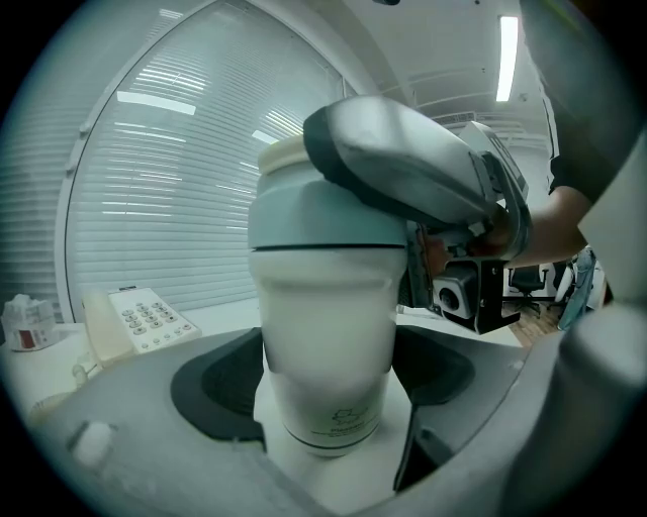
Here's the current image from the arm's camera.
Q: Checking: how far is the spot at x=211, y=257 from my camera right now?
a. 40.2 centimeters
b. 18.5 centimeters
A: a
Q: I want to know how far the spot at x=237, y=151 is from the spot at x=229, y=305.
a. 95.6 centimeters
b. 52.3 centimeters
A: b
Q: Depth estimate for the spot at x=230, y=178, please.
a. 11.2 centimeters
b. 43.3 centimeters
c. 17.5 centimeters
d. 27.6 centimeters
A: b
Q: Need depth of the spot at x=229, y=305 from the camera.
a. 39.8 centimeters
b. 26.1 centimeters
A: a
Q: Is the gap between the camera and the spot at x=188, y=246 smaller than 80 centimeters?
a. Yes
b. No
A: a
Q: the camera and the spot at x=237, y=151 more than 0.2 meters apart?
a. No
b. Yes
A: b
